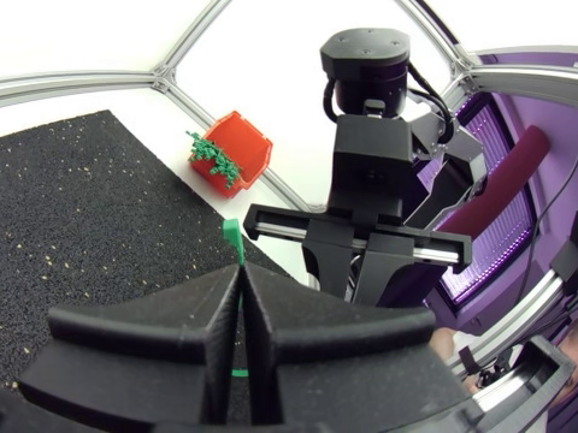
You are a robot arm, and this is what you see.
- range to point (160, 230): 362 millimeters
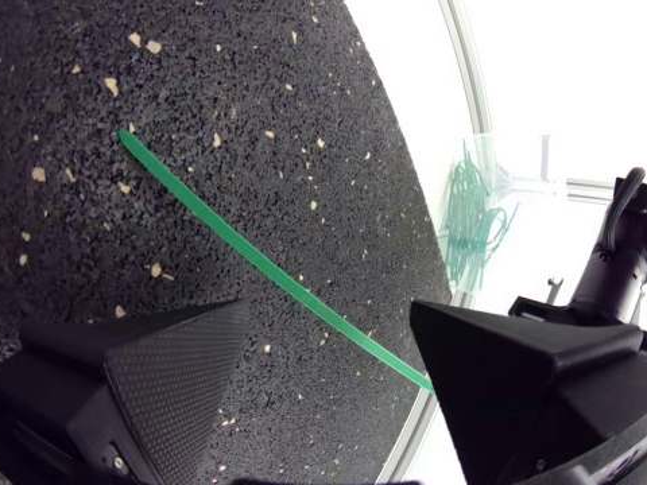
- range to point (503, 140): 410 millimeters
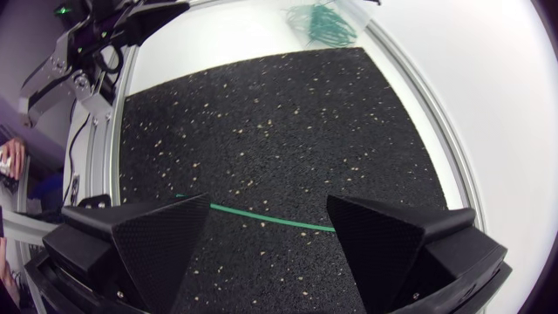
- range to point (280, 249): 249 millimeters
